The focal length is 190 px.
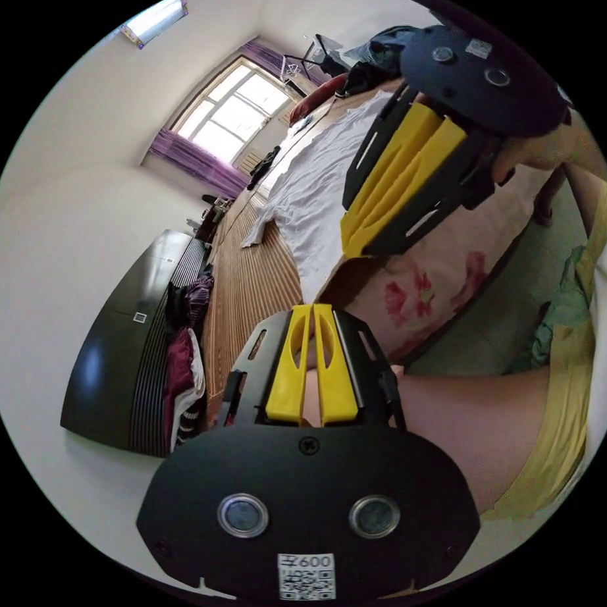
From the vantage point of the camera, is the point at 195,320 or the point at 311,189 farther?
the point at 195,320

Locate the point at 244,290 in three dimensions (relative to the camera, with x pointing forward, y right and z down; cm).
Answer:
(58.9, -19.4, -4.5)

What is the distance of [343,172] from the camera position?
404 millimetres

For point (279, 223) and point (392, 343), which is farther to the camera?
point (279, 223)

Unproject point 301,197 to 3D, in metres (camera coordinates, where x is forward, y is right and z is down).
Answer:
(0.521, -0.009, -0.327)

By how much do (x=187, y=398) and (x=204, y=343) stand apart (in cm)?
30.2

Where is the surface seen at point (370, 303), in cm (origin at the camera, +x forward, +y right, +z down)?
(26.0, 9.8, -0.1)

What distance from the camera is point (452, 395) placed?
0.145 m

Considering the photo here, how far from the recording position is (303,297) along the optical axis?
0.339 m

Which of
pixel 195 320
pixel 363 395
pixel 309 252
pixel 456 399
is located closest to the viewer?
pixel 363 395

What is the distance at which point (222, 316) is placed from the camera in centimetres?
66.7

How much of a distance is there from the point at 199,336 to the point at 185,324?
18.9 centimetres

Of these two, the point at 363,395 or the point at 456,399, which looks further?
the point at 456,399

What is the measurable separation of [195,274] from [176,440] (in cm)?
171.9

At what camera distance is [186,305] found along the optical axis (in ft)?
3.168

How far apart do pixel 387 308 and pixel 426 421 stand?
16.2 centimetres

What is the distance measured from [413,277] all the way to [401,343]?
0.116 metres

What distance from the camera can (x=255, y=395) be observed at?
67 mm

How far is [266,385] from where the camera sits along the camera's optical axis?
7.2 cm

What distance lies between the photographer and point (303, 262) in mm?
381

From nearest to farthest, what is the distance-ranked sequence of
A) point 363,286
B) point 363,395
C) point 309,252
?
point 363,395
point 363,286
point 309,252

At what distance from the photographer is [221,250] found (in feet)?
3.991

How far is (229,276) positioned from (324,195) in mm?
548
